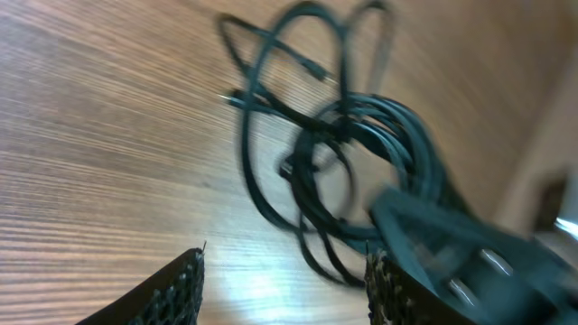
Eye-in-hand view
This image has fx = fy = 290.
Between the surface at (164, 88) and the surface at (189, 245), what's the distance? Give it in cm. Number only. 14.2
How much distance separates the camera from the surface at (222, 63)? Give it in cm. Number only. 23.9
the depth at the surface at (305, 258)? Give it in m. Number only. 0.362
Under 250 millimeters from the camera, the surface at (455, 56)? No
